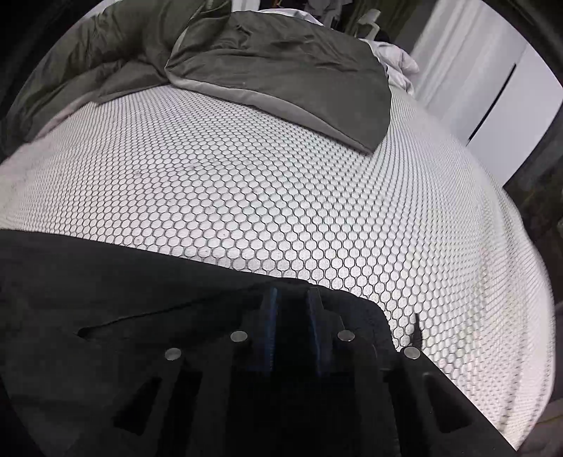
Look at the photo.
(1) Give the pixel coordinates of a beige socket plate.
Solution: can't see any beige socket plate
(2) checking depth order, pixel (453, 121) or the rumpled grey-green duvet at (282, 70) nearer the camera?
Solution: the rumpled grey-green duvet at (282, 70)
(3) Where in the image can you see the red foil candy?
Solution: not visible
